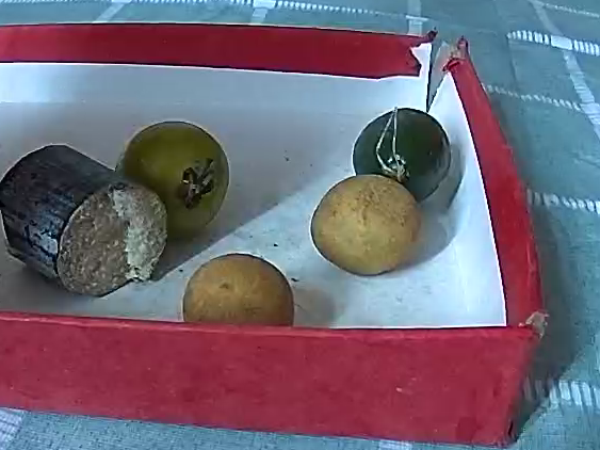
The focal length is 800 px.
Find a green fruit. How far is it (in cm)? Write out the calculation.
Location: (176, 159)
Endpoints: (146, 127), (215, 217)
Apparent size = √((215 − 146)² + (217 − 127)²) = 113 px
True size ≈ 3.3 cm
Distance = focal length × true size / apparent size = 800 × 3.3 / 113 = 23.4 cm
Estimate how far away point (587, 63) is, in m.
0.396
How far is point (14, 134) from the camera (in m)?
0.299
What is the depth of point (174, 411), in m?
0.175
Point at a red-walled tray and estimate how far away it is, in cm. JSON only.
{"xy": [401, 385], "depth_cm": 16.4}
